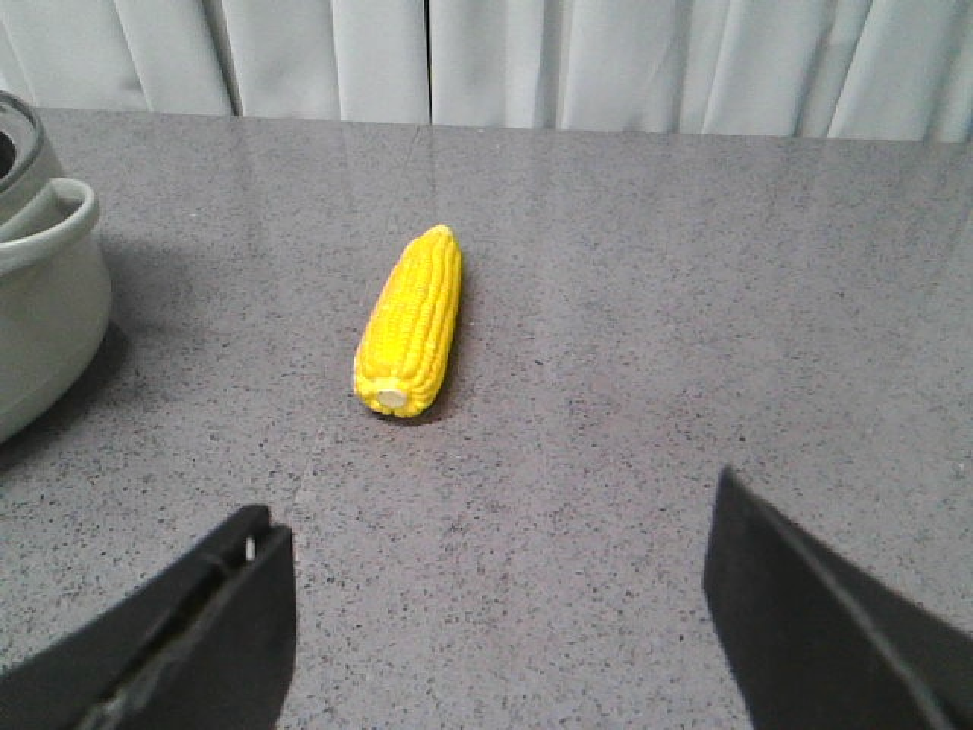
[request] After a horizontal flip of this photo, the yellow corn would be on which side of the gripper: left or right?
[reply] right
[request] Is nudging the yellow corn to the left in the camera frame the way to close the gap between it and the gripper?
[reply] no
